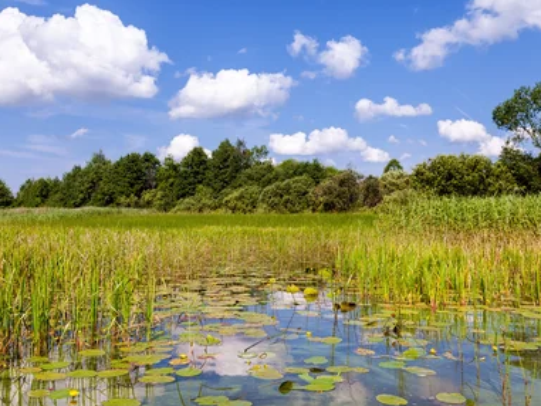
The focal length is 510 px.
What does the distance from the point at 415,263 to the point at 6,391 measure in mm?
6716

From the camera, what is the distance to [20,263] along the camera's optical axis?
26.5 ft

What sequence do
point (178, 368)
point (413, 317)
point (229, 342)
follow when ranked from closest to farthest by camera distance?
point (178, 368)
point (229, 342)
point (413, 317)

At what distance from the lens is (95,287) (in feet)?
21.1

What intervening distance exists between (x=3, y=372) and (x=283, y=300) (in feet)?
15.9

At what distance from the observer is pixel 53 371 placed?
196 inches

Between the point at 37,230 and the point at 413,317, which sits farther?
the point at 37,230

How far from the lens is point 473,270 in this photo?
30.3ft

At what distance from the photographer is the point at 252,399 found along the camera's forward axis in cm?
444

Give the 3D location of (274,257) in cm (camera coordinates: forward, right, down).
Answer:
(1549, 11, 164)

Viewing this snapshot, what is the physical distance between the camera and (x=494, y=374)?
511cm

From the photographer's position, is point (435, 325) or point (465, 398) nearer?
point (465, 398)

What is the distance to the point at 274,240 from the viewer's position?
1814 centimetres

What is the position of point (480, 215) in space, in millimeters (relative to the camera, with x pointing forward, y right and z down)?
(19746, 7944, 449)

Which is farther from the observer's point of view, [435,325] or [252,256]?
[252,256]

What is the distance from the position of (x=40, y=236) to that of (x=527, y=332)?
1041 cm

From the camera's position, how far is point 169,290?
9484 mm

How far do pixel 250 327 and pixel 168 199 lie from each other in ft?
212

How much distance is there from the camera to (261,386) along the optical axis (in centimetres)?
473

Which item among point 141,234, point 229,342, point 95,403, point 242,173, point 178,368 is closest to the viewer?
point 95,403

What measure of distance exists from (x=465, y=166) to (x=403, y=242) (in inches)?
1281

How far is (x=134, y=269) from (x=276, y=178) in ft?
193

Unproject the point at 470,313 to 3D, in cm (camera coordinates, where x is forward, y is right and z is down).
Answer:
(783, 298, 164)
